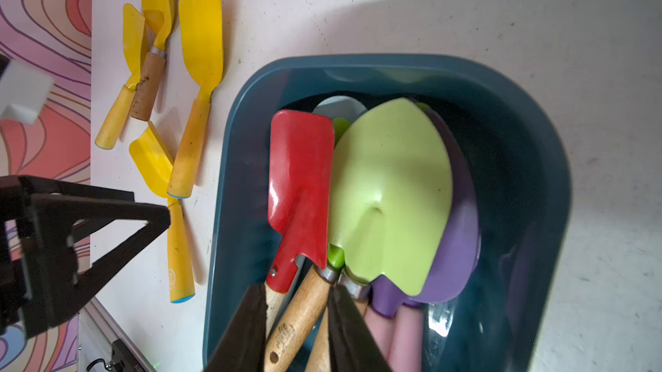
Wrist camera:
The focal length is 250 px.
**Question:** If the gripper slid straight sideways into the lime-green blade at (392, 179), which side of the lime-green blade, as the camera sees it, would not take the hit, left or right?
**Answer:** right

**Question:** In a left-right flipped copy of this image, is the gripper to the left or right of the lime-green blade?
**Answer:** right

